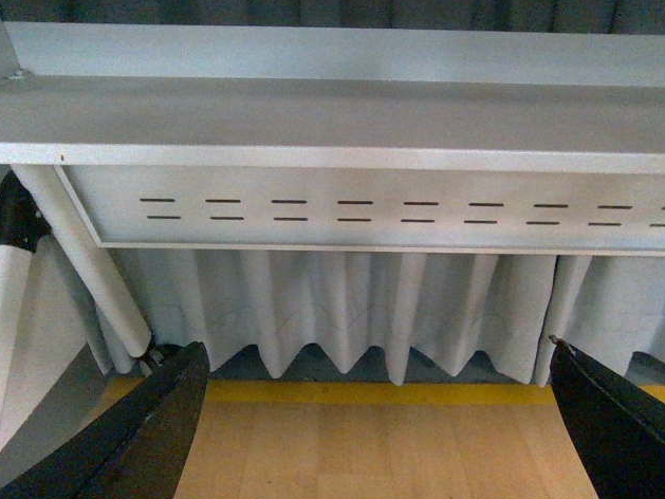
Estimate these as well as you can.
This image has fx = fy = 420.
**Tell me how far into the scene the pale worktop leg seen at <85, 262> sits, measured from the camera. I need it in centimetres. Return JSON.**
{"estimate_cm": 55.1}

**For this image, determine the depth of the point at <469, 387>. I need it in centimetres. Return JSON.**
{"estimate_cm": 82.2}

**At which pixel can you see a tape measure, and how far away, in centimetres? Return JSON.**
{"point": null, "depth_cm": null}

**Estimate the distance from the camera to the point at <477, 465>. I need it in centimetres. Return JSON.**
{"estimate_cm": 68.5}

